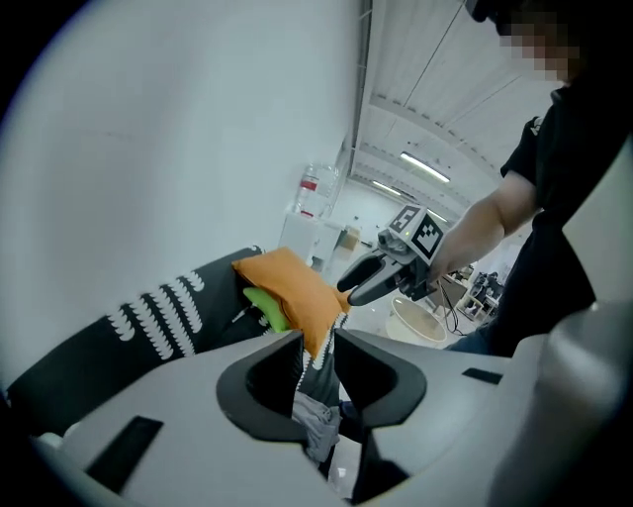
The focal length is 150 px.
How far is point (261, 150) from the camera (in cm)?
54.9
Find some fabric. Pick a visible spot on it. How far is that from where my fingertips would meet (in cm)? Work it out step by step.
Where the fingertips would meet: at (326, 325), depth ≈ 11.0 cm
Fabric: at (309, 303), depth ≈ 60.0 cm
Ahead = object depth - fingertip depth = 60.0 - 11.0 = 49.0 cm
Right of the fingertips ≈ -3.7 cm
Down from the fingertips ≈ 14.1 cm
Distance = √(ahead² + right² + down²) = √(49.0² + (-3.7)² + 14.1²) = 51.1 cm
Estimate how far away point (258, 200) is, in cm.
71.8
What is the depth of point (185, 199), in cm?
32.7
